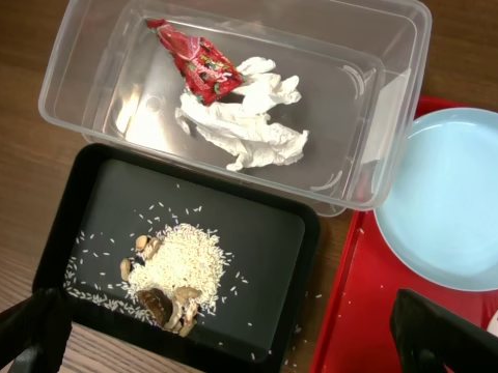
[request] To grasp the red wrapper at (213, 78), what opening width is needed? Tell me briefly.
[reply] It measures about 46 mm.
